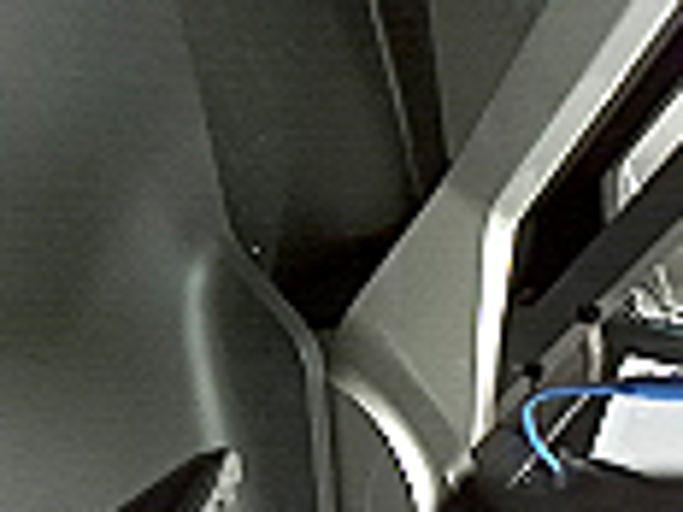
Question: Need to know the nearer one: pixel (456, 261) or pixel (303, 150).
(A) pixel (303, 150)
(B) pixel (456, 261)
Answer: B

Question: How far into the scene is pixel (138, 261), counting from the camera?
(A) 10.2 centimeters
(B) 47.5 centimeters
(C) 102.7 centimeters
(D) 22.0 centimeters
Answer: D

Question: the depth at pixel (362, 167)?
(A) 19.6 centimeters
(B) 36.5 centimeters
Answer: B

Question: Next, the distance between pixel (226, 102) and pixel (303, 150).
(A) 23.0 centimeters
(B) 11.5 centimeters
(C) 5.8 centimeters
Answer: C

